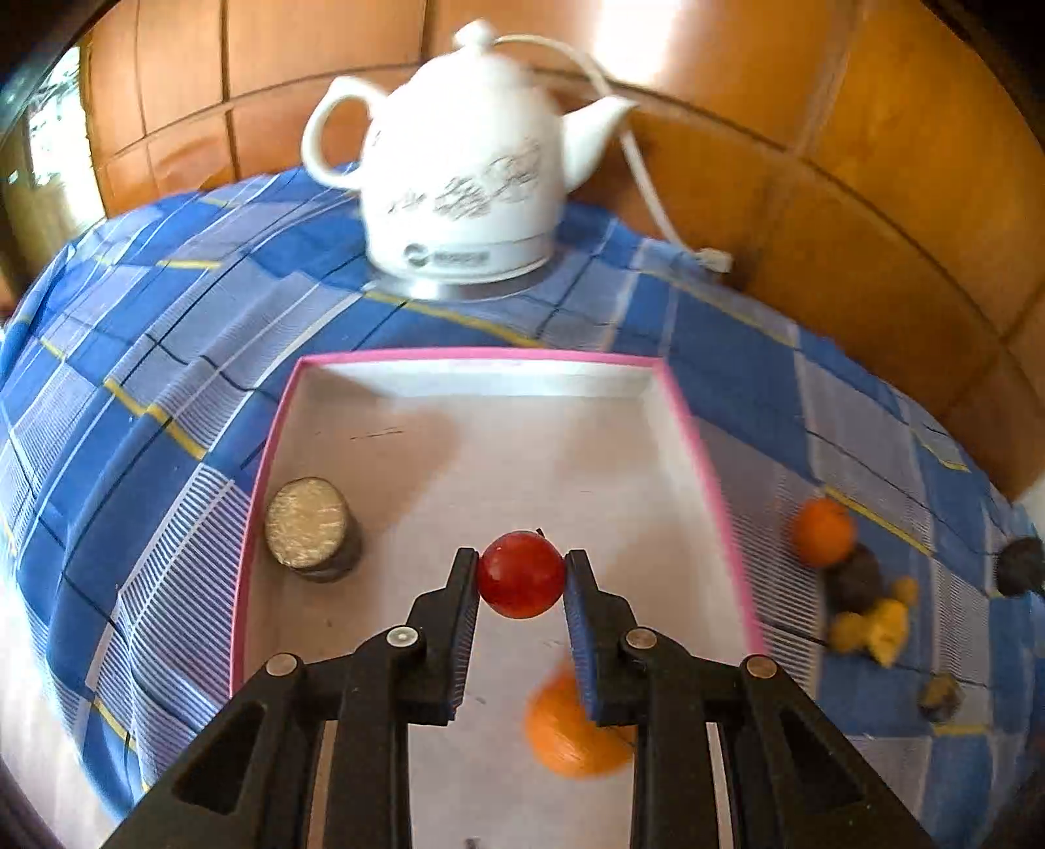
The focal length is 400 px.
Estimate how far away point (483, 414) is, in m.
0.202
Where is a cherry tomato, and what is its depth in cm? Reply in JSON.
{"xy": [520, 578], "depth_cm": 10.9}
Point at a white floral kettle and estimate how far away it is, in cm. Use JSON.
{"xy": [469, 160], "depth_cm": 18.5}
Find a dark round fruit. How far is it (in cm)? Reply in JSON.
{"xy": [850, 576], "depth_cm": 16.0}
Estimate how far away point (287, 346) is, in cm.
21.6
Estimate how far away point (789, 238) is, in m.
0.297
